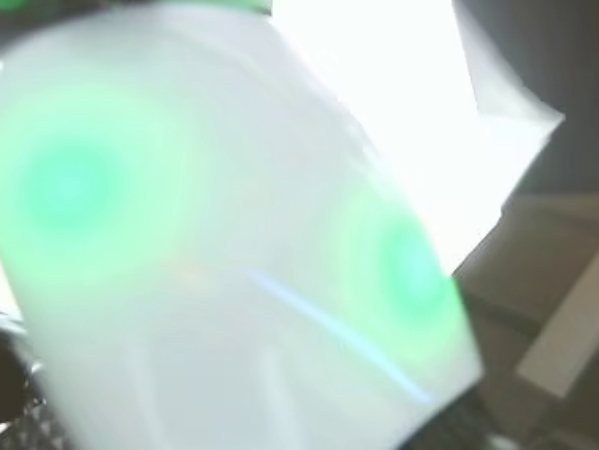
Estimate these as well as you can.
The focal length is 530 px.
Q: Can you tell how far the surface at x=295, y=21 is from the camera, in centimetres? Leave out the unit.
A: 46.9
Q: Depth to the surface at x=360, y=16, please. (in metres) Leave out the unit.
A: 0.498
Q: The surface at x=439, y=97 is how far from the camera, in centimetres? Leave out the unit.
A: 58.4
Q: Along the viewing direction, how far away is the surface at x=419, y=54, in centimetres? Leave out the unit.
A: 54.9
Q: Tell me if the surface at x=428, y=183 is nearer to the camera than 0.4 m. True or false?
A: False.
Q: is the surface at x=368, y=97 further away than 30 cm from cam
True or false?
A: True.
